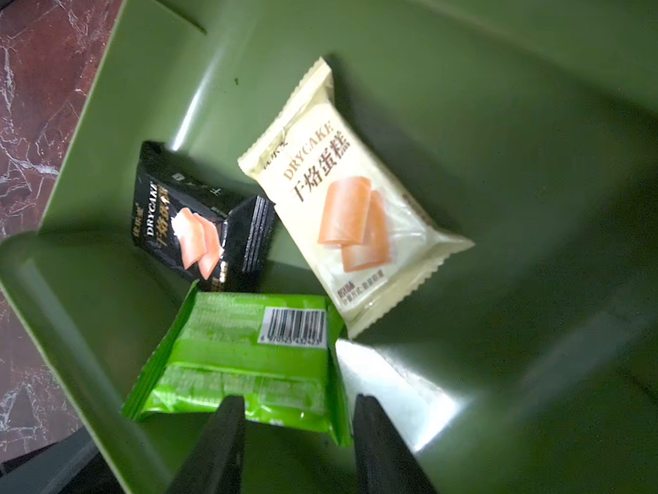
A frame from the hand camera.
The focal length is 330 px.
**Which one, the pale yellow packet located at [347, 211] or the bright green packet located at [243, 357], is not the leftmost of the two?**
The pale yellow packet

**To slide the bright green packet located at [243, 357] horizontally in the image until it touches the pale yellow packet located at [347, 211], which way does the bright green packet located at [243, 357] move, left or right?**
Right

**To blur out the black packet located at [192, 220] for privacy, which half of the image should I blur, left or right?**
Left

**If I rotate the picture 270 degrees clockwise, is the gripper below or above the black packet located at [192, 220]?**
Above

